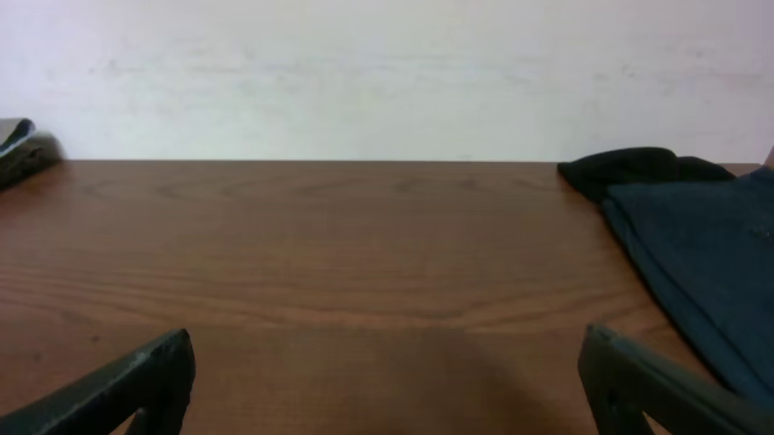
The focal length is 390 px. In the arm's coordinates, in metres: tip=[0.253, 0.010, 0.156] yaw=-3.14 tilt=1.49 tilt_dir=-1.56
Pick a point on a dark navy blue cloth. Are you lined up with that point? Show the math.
Dark navy blue cloth: pixel (692, 227)
Where the gripper would land if lowered vertically: below the image
Offset right in the image ≈ 0.294 m
Offset up in the image ≈ 0.263 m
Image right, in the arm's axes = (cos(yaw), sin(yaw)) = (cos(-3.14), sin(-3.14)) = (-1.000, -0.002)
Image up, in the arm's axes = (-sin(yaw), cos(yaw)) = (0.002, -1.000)
Move = offset right · image right + offset up · image up = 0.294 · (-1.000, -0.002) + 0.263 · (0.002, -1.000) = (-0.293, -0.264) m
Goal = tip + move = (0.253, 0.010) + (-0.293, -0.264) = (-0.040, -0.254) m
Distance to move = √((-0.293)² + (-0.264)²) = 0.394 m
Lined up (within 0.02 m)? 0.394 ≥ 0.02, so no
